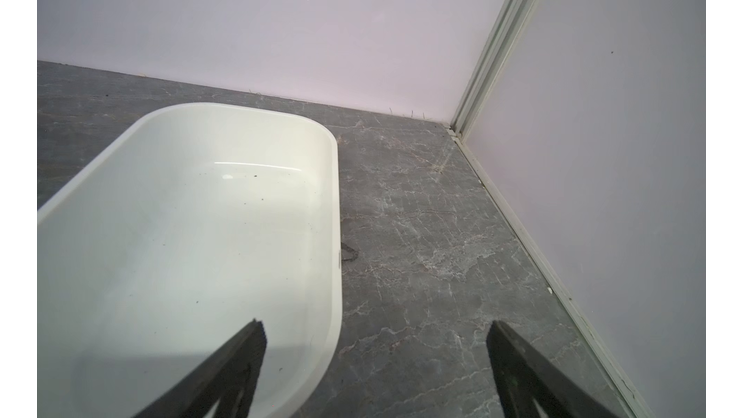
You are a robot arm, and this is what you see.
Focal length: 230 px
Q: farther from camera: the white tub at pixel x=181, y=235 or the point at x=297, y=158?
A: point at x=297, y=158
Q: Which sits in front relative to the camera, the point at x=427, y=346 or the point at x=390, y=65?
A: point at x=427, y=346
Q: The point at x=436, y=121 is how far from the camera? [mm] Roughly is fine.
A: 534
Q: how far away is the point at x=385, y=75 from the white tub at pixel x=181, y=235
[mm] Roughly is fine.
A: 398
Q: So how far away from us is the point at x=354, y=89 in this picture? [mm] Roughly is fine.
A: 453
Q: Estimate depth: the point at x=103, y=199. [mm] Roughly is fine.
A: 154
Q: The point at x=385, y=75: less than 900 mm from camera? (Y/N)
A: Y.
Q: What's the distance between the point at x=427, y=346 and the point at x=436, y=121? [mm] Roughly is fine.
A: 455
